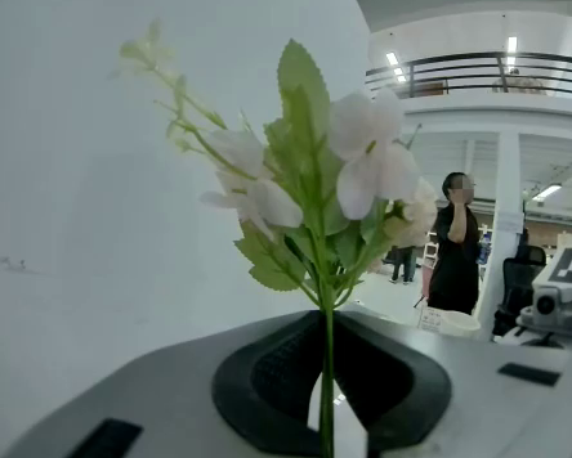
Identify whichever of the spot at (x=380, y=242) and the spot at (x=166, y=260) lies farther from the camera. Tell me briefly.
Looks like the spot at (x=166, y=260).
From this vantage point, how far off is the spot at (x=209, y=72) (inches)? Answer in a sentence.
The spot at (x=209, y=72) sits about 11.2 inches away.
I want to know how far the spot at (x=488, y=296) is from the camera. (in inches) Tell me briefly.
Around 51.4 inches.
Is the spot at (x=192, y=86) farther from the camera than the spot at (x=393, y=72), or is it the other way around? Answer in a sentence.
The spot at (x=393, y=72) sits farther back.
